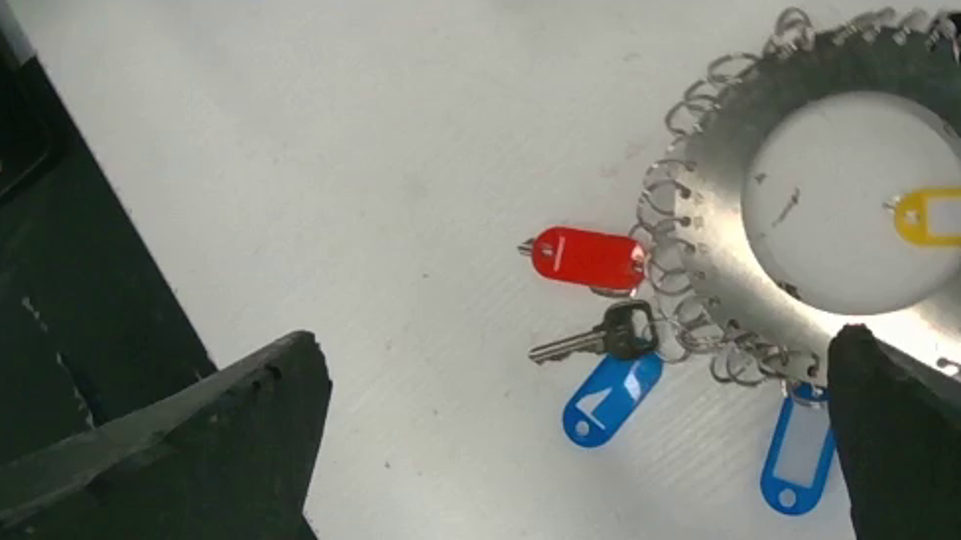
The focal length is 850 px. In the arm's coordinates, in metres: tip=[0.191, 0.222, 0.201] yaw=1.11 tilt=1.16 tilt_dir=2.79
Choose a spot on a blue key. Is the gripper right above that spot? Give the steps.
Blue key: at (625, 379)
Spot straight below the gripper: (690, 417)
Offset right in the picture ≈ -0.025 m
Offset up in the picture ≈ 0.014 m
Picture right, in the arm's axes = (cos(yaw), sin(yaw)) = (cos(1.11), sin(1.11)) = (0.445, 0.896)
Picture up, in the arm's axes = (-sin(yaw), cos(yaw)) = (-0.896, 0.445)
Move = offset right · picture right + offset up · picture up = -0.025 · (0.445, 0.896) + 0.014 · (-0.896, 0.445) = (-0.024, -0.016) m
Target = tip + move = (0.191, 0.222) + (-0.024, -0.016) = (0.167, 0.206) m
Length of the move = √((-0.024)² + (-0.016)²) = 0.029 m
Lined up (within 0.02 m)? 0.029 ≥ 0.02, so no
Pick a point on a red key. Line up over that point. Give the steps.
Red key: at (589, 259)
Spot straight below the gripper: (690, 417)
Offset right in the picture ≈ -0.038 m
Offset up in the picture ≈ 0.063 m
Picture right, in the arm's axes = (cos(yaw), sin(yaw)) = (cos(1.11), sin(1.11)) = (0.445, 0.896)
Picture up, in the arm's axes = (-sin(yaw), cos(yaw)) = (-0.896, 0.445)
Move = offset right · picture right + offset up · picture up = -0.038 · (0.445, 0.896) + 0.063 · (-0.896, 0.445) = (-0.073, -0.006) m
Target = tip + move = (0.191, 0.222) + (-0.073, -0.006) = (0.118, 0.216) m
Length of the move = √((-0.073)² + (-0.006)²) = 0.073 m
Already lined up (within 0.02 m)? 0.073 ≥ 0.02, so no
